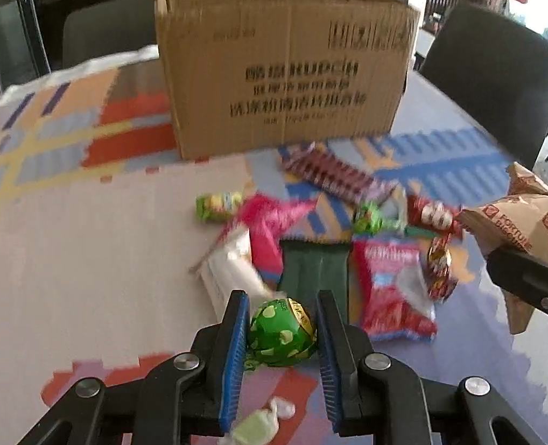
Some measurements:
What's the z-distance of the spot at pixel [235, 86] from the camera? In millimetres, please. Digits only.

261

What's the z-distance of the table at [16, 260] from the camera? In millimetres, please. Digits only.

233

What's the z-distance of the spot at pixel [427, 36] from the camera? In millimetres, please. Digits only.

1959

What's the z-distance of the spot at pixel [342, 87] from the camera? In millimetres, please. Digits only.

286

What's the z-distance of the spot at pixel [229, 129] from the camera? In millimetres, please. Digits only.

296

What's the z-distance of the spot at pixel [85, 61] from the camera? In millimetres, please. Digits only.

632

From where this photo was taken, how far away is the spot at pixel [390, 207]? In millimetres, please. Digits only.

274

Depth to the spot at pixel [413, 2], please. In millimetres, please. Digits only.

2042

